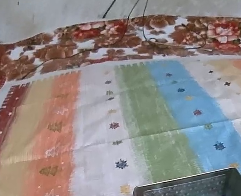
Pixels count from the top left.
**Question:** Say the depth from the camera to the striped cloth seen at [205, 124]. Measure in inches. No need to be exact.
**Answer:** The z-distance from the camera to the striped cloth seen at [205, 124] is 18 in.

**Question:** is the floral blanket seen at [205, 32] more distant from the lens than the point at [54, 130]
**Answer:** Yes

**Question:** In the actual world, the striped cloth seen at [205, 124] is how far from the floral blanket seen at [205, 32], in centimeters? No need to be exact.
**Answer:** A straight line from the striped cloth seen at [205, 124] to the floral blanket seen at [205, 32] would be 71 cm long.

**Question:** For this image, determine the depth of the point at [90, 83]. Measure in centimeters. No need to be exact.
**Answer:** The estimated depth of the point at [90, 83] from the camera is 69 cm.

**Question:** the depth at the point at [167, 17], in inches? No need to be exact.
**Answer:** Measured from the camera, the point at [167, 17] is 44 in away.

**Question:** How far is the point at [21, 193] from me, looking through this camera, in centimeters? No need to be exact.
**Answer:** Along the camera's viewing axis, the point at [21, 193] is 34 cm out.

